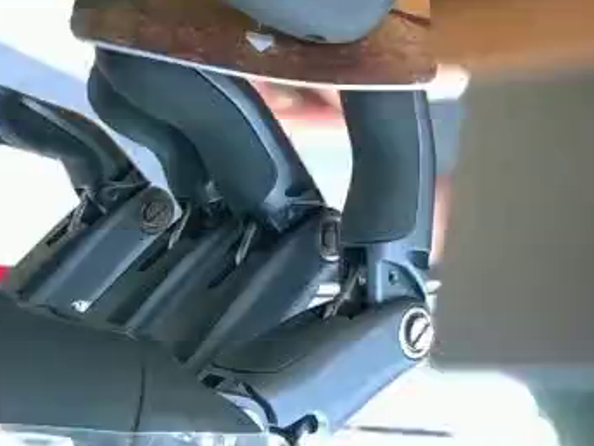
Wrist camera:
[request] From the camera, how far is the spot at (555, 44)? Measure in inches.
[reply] 8.4 inches
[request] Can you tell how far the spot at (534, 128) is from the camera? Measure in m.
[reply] 0.316 metres
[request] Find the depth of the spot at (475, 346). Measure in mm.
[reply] 293 millimetres
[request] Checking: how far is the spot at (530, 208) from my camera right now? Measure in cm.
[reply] 30.2 centimetres
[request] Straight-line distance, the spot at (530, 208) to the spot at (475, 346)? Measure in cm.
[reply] 6.2 centimetres
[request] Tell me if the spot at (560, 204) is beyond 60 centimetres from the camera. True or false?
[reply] false
